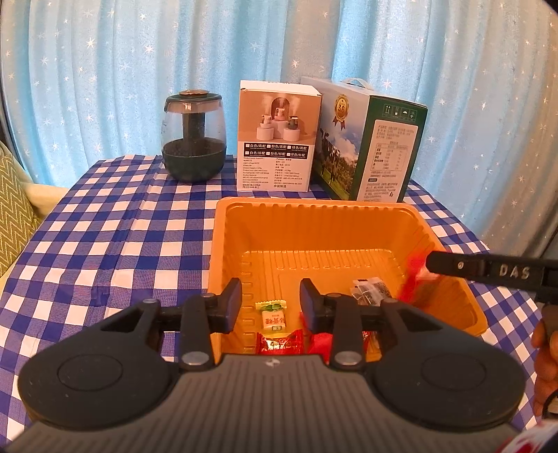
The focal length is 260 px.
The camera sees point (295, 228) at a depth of 328 mm.
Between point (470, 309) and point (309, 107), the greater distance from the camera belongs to point (309, 107).
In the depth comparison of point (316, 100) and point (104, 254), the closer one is point (104, 254).
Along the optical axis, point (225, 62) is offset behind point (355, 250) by 256 mm.
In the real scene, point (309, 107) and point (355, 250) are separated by 237 mm, point to point.
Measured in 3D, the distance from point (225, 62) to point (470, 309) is 747 mm.
